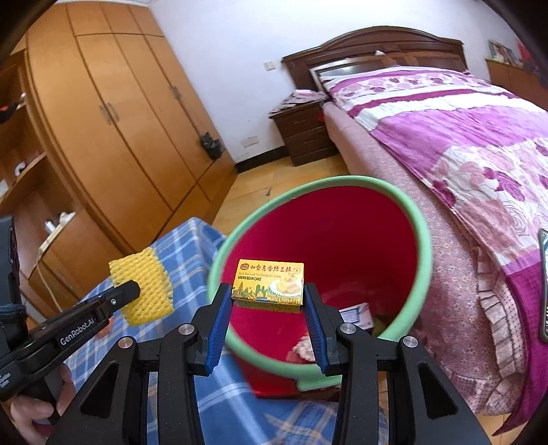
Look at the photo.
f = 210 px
Ranking point 109,284 and point 384,100 by depth, the farther comes out as point 384,100.
Ranking point 140,91 and point 375,224 by depth, the farther comes out as point 140,91.
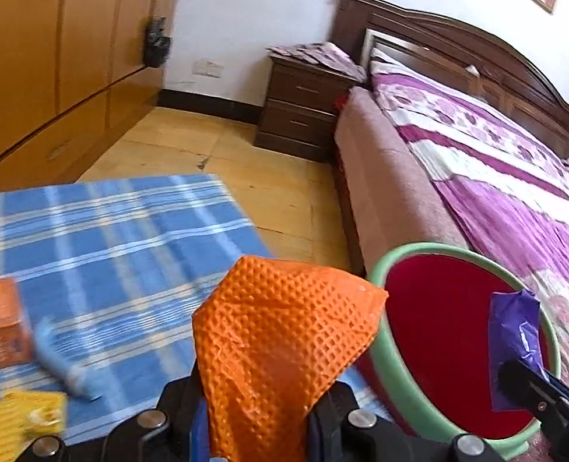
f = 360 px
Ranking point 193,119 and point 505,137 by depth, the farther comes out as point 193,119.
Ranking point 87,427 and point 561,145 by depth, the farther comes out as point 561,145.
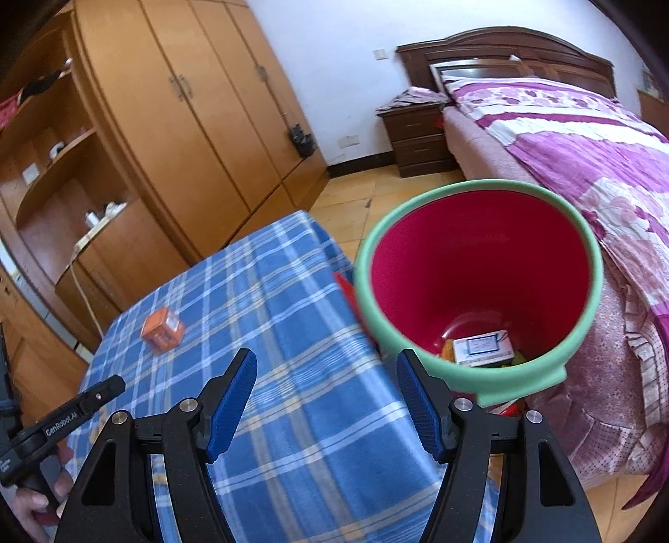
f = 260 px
Ranking point 312,132 and point 343,481 by depth, the farther comes out as point 312,132.
Ranking point 285,367 and point 458,174 by depth, the farther comes out as point 458,174.
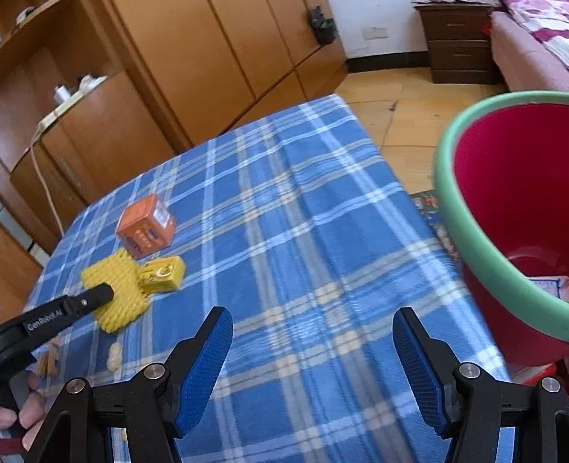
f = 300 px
Ranking point 492,106 and point 349,342 by depth, the farther comes out as point 492,106.
Ranking point 259,310 and point 273,180 by depth, the farther comes out as point 273,180.
